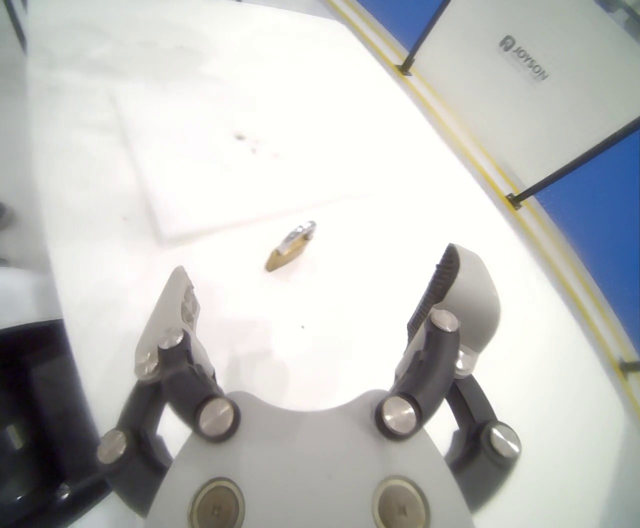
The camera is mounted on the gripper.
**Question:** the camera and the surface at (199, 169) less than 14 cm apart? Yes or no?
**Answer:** no

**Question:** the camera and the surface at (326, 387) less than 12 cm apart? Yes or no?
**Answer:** no

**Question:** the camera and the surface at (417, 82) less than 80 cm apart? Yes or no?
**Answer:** no

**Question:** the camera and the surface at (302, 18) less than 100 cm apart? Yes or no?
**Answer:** yes

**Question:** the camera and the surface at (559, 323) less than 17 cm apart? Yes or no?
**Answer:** no

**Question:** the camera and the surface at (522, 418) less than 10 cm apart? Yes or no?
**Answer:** no

